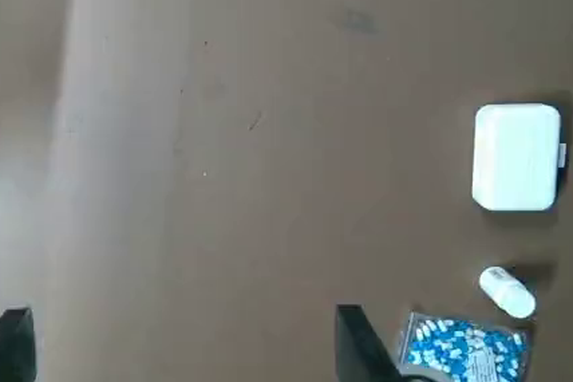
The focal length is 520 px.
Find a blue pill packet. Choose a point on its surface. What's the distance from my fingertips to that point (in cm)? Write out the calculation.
Where the fingertips would meet: at (188, 311), depth ≈ 15.6 cm
Blue pill packet: at (481, 355), depth ≈ 57.4 cm
Ahead = object depth - fingertip depth = 57.4 - 15.6 = 41.8 cm
Right of the fingertips ≈ 30.3 cm
Down from the fingertips ≈ 19.8 cm
Distance = √(ahead² + right² + down²) = √(41.8² + 30.3² + 19.8²) = 55.3 cm
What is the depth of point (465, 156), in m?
0.55
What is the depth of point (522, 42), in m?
0.53
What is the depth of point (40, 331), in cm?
60.3
